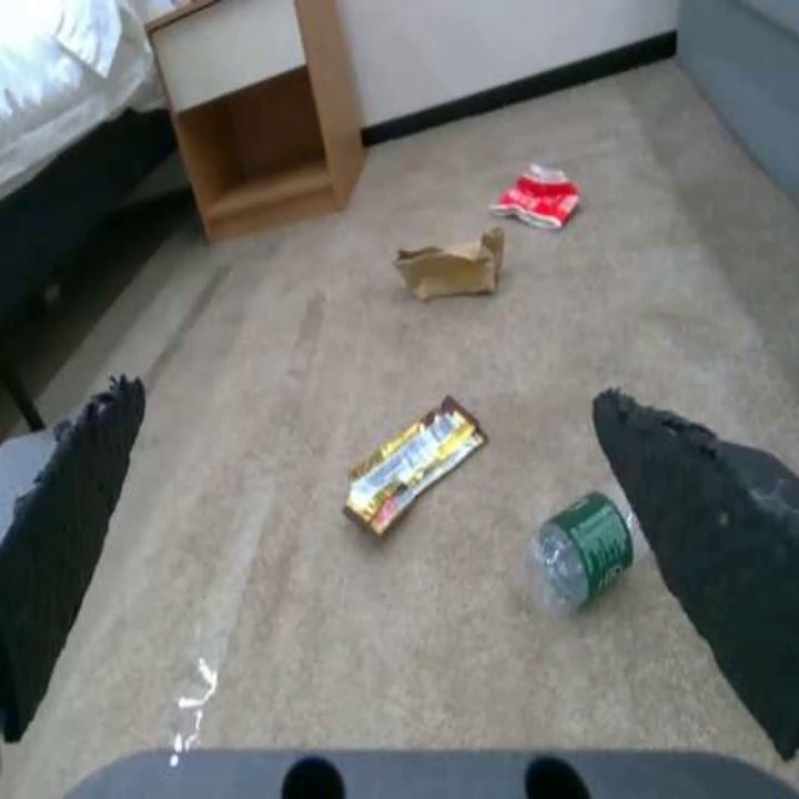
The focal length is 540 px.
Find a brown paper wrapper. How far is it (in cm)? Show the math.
Location: (449, 265)
Opposite edges: (403, 282), (501, 258)
Span in pixels = sqrt((501 - 403)^2 + (282 - 258)^2) = 101 px
True span ≈ 16.7 cm
Distance from the camera = focal length * true span / span in pixels = 540 * 16.7 / 101 = 89.3 cm
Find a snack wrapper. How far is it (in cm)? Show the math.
Location: (414, 465)
Opposite edges: (349, 517), (468, 412)
Span in pixels = sqrt((468 - 349)^2 + (517 - 412)^2) = 159 px
True span ≈ 20.3 cm
Distance from the camera = focal length * true span / span in pixels = 540 * 20.3 / 159 = 68.9 cm
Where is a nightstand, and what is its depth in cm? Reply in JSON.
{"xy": [264, 112], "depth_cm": 162.6}
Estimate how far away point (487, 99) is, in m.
1.545
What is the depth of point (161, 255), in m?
1.598
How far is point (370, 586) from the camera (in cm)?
58.8
